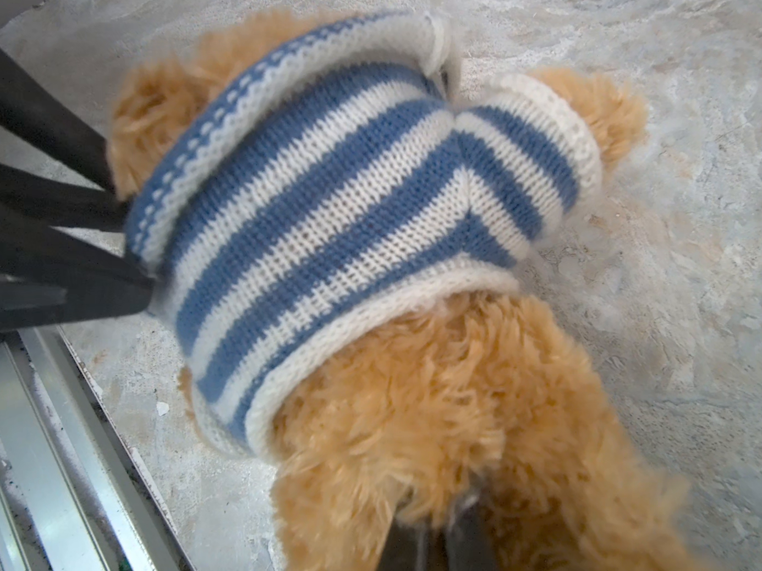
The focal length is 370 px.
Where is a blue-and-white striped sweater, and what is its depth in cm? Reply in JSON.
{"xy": [338, 201], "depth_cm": 8.5}
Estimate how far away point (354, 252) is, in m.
0.09
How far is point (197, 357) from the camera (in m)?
0.10
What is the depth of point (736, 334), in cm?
18.1
